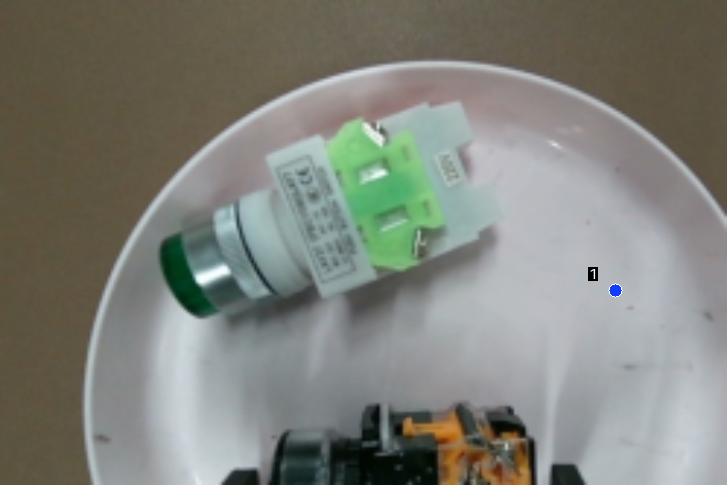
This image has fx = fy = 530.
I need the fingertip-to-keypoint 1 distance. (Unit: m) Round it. 0.09 m in a straight line.
